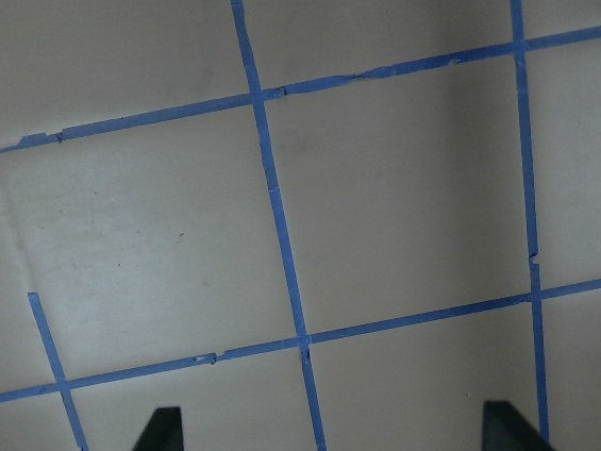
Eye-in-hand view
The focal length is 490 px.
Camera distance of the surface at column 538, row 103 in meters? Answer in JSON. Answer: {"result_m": 0.458}
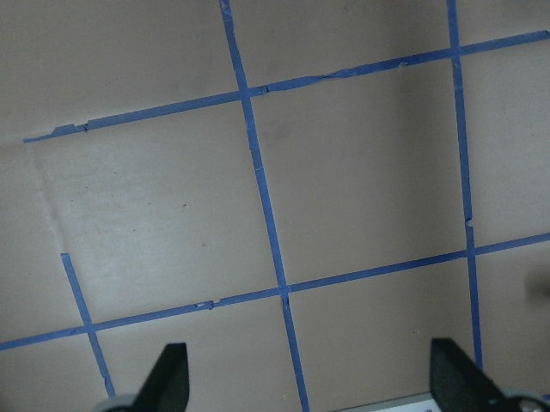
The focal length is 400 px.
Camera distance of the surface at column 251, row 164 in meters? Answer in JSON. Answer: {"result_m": 0.460}
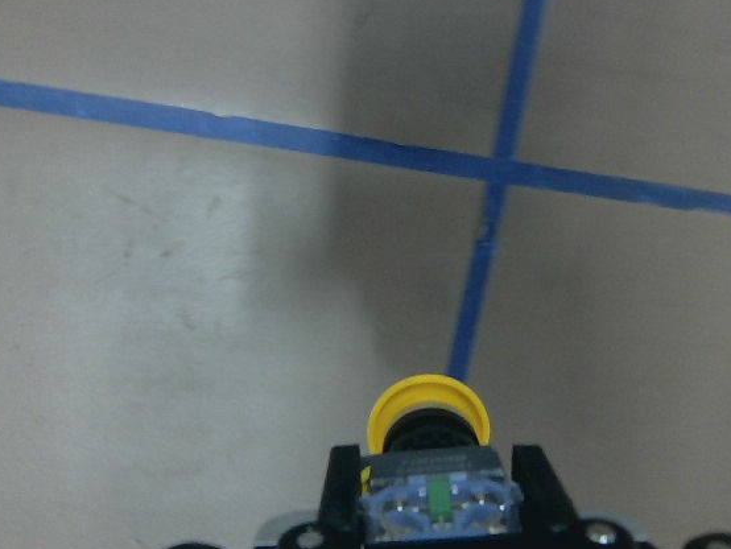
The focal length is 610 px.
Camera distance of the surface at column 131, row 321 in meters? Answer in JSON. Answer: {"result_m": 0.257}
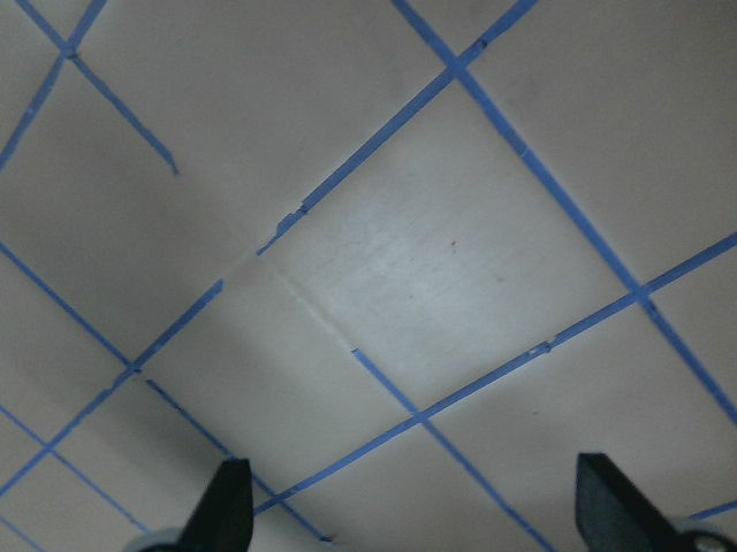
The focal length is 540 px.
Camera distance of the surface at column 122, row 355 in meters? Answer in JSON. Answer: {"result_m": 0.622}
